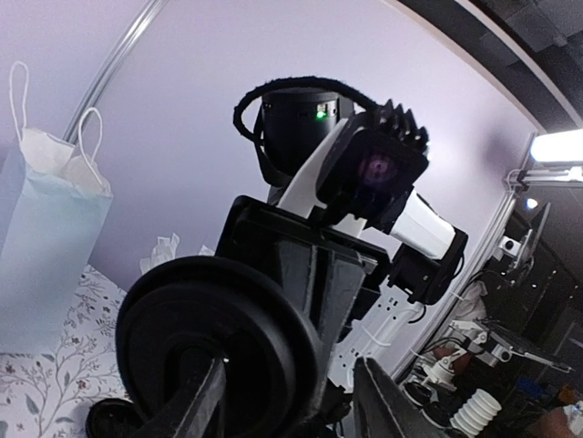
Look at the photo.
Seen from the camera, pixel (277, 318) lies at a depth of 10.6 centimetres.
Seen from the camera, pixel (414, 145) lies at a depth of 11.2 centimetres.
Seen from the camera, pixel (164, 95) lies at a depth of 64.1 centimetres.
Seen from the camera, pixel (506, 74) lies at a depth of 189.3 centimetres.
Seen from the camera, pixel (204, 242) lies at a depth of 66.9 centimetres.
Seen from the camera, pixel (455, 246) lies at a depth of 41.8 centimetres.
